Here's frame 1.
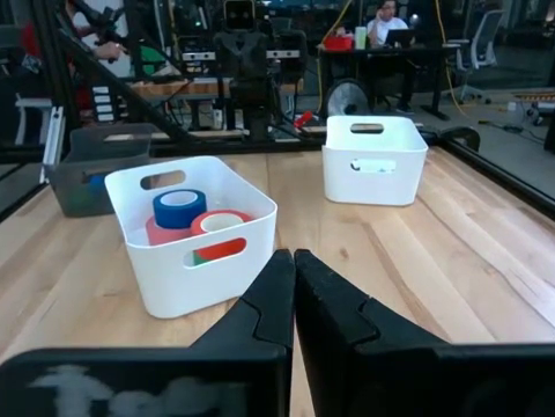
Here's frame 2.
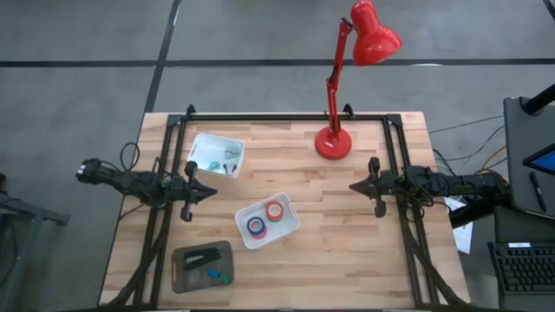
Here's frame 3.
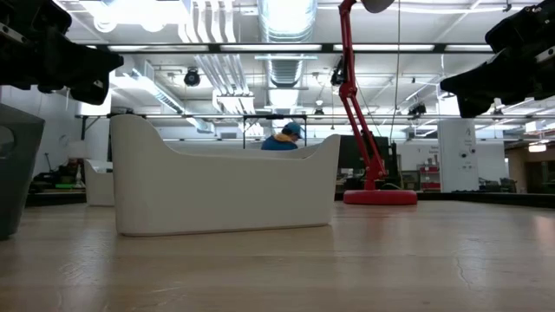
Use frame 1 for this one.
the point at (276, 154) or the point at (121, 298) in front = point at (121, 298)
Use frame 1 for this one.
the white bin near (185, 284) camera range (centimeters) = 32
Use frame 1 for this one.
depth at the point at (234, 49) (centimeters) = 52
